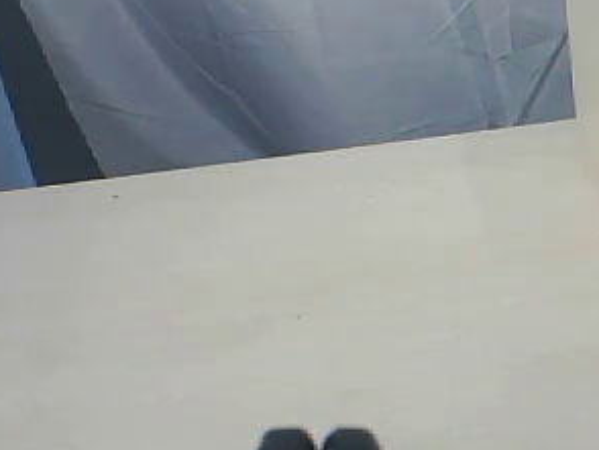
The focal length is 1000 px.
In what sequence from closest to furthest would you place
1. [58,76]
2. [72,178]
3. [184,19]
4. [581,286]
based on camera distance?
[581,286] < [184,19] < [58,76] < [72,178]

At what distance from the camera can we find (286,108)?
892 millimetres

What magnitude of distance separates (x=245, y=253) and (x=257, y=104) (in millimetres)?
341

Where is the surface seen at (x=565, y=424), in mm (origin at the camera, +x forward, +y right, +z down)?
(409, 109, 82)

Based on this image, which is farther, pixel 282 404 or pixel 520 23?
pixel 520 23

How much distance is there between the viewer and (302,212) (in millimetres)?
618

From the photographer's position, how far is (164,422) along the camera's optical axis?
0.45m

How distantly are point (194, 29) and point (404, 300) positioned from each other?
441 millimetres

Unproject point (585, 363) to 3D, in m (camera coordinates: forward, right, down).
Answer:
(0.443, 0.127, 0.061)

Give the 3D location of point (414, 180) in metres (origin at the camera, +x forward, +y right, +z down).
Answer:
(0.634, 0.073, -0.028)

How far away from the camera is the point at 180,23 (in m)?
0.87

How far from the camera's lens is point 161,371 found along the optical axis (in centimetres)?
48.8

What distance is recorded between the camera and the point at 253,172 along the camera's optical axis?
0.68 metres

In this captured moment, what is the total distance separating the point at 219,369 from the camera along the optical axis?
1.583 ft

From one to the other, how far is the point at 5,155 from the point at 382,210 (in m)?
0.55

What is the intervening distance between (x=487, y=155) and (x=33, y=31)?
1.554 feet

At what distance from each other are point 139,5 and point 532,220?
45.3 centimetres

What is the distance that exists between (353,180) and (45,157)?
18.19 inches

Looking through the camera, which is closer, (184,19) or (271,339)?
(271,339)

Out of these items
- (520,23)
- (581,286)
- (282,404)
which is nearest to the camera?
(282,404)

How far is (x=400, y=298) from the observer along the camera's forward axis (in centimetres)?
51.4

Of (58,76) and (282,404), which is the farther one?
(58,76)

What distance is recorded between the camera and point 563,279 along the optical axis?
0.51 meters
